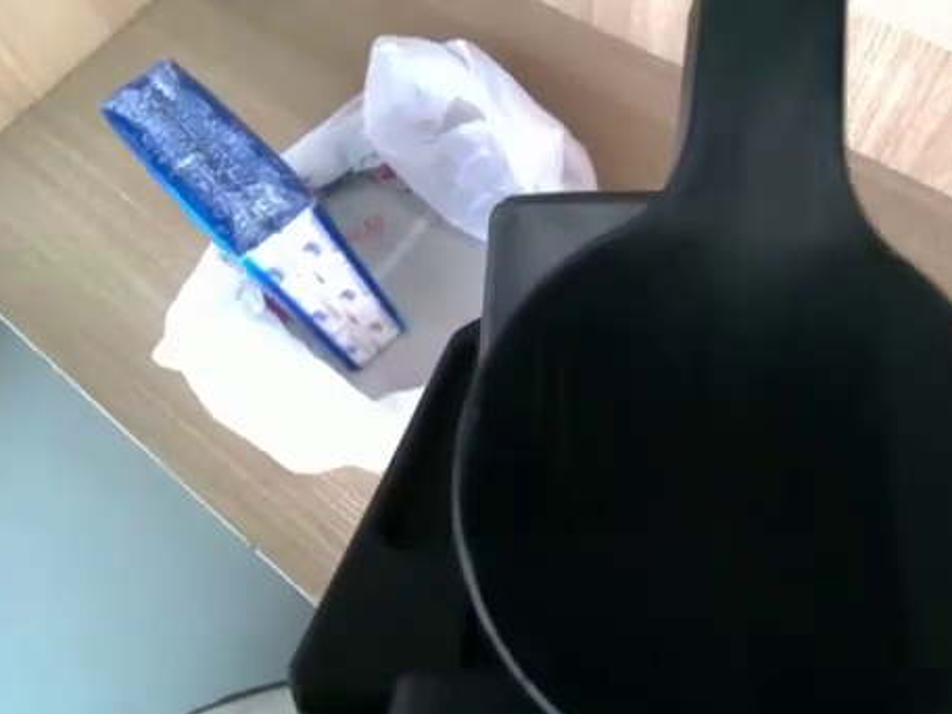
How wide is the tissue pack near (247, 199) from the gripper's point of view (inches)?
Around 2.1 in
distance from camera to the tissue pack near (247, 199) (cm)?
Around 34.5 cm
